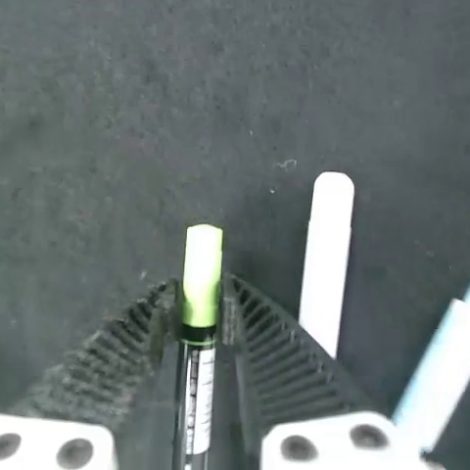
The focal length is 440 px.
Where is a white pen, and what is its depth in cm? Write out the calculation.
Pixel: (326, 255)
Opposite edges: (303, 261), (346, 266)
Apparent size = √((346 − 303)² + (266 − 261)²) = 43 px
Physical size ≈ 1.4 cm
Depth = focal length × physical size / apparent size = 440 × 1.4 / 43 = 14.3 cm
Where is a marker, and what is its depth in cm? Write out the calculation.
Pixel: (203, 265)
Opposite edges: (179, 346), (214, 348)
Apparent size = √((214 − 179)² + (348 − 346)²) = 35 px
Physical size ≈ 1.0 cm
Depth = focal length × physical size / apparent size = 440 × 1.0 / 35 = 12.6 cm
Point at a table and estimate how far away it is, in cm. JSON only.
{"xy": [64, 117], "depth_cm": 13.6}
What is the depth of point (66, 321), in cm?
14.4
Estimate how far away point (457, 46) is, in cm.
13.5
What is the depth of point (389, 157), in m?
0.139
